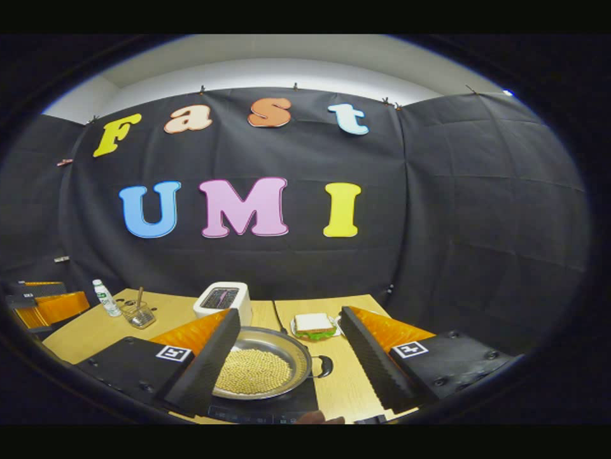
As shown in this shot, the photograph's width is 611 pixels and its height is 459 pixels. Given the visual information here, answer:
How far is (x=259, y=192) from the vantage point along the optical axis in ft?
2.426

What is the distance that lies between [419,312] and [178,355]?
3.466ft

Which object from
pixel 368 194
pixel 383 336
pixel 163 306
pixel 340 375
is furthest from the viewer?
pixel 368 194

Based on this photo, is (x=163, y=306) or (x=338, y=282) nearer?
(x=163, y=306)

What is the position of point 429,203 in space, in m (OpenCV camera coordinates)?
(0.603, -0.155, 0.768)

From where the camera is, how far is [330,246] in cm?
83.1

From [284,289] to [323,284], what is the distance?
0.178 m

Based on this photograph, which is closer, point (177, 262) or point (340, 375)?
point (340, 375)

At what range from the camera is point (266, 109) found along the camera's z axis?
0.692 meters

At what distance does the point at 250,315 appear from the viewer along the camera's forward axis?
1.781ft

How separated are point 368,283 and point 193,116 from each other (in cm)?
129.0

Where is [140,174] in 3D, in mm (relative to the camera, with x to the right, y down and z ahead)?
(-759, -328, 600)

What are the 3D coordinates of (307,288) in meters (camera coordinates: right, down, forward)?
(0.014, 0.302, 0.843)

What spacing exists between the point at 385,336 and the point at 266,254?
2.389 feet

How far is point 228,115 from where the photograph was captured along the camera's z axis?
2.165 feet

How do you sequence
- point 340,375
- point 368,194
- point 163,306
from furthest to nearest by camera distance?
1. point 368,194
2. point 163,306
3. point 340,375

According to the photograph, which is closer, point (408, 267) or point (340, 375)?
point (340, 375)

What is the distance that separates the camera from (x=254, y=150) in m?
0.711

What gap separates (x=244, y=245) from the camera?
0.762 metres

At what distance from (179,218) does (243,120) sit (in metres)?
0.569

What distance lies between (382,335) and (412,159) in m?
1.016

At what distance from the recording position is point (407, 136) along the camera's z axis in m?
0.798

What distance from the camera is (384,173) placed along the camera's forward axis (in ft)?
2.719
